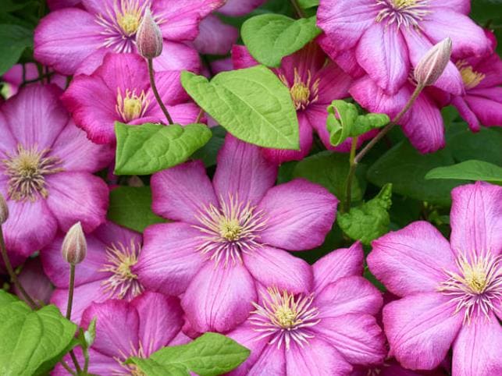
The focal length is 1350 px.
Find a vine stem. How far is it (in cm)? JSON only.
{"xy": [157, 91], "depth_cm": 89.8}
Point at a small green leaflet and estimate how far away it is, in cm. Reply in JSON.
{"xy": [248, 104], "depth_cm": 84.7}
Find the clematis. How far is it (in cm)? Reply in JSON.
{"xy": [230, 234], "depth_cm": 91.0}
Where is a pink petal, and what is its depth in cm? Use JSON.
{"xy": [411, 259], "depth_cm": 86.8}
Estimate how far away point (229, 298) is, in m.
0.879
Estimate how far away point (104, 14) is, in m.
0.980
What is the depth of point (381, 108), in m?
0.894
